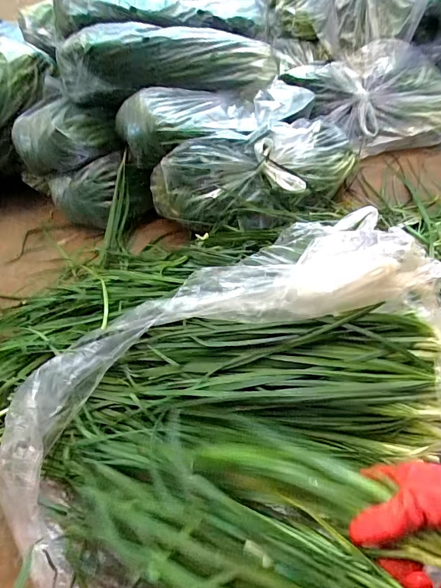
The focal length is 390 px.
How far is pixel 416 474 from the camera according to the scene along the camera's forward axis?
1.095ft

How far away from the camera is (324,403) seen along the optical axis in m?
0.453

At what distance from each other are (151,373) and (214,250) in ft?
0.852

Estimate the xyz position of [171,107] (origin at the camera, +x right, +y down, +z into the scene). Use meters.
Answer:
(-0.091, -0.348, 0.726)

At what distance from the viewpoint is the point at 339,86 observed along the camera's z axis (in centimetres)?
94.0

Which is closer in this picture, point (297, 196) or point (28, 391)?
point (28, 391)

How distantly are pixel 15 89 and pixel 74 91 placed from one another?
127mm

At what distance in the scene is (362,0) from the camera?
3.148 feet

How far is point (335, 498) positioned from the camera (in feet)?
1.125

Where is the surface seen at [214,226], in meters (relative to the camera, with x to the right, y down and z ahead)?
(-0.010, -0.125, 0.721)

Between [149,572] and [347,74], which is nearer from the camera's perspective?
[149,572]

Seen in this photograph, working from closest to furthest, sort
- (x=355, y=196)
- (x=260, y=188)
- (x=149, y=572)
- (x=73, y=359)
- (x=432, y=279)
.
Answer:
1. (x=149, y=572)
2. (x=432, y=279)
3. (x=73, y=359)
4. (x=260, y=188)
5. (x=355, y=196)

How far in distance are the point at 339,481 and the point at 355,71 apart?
0.953m

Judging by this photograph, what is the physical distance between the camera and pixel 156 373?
20.45 inches

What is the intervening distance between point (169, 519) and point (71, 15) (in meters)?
0.866

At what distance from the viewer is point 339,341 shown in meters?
0.483

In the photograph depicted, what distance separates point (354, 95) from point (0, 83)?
0.784 meters

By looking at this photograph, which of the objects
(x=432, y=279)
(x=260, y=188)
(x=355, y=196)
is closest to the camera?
(x=432, y=279)

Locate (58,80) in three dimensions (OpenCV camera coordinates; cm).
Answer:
(-34.2, -45.2, 82.4)

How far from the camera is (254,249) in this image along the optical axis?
0.687 meters

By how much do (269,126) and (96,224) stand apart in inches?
15.87

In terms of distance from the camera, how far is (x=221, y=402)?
1.571 feet

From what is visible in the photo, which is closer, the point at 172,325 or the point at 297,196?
the point at 172,325
